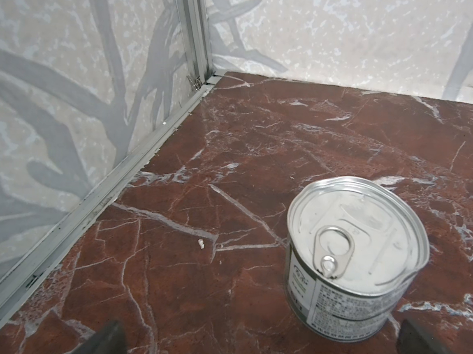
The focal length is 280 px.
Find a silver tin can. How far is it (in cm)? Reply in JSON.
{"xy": [359, 246], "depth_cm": 15.2}
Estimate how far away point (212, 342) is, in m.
0.173
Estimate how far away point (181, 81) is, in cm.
46.3
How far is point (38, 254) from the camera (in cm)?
27.2
